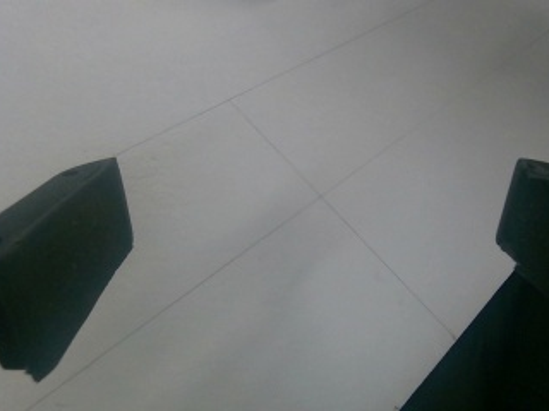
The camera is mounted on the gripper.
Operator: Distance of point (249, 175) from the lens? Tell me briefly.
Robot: 22.8 centimetres, roughly.
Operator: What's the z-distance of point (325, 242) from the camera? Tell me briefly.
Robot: Around 21.3 centimetres.
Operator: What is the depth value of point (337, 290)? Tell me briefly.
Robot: Point (337, 290) sits about 20.0 centimetres away.
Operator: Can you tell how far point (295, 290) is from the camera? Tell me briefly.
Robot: Approximately 19.7 centimetres.
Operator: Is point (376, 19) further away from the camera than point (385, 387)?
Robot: Yes
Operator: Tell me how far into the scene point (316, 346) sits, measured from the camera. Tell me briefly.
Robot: 18.5 centimetres.
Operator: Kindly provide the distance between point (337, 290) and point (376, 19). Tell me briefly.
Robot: Somewhere around 24.4 centimetres.
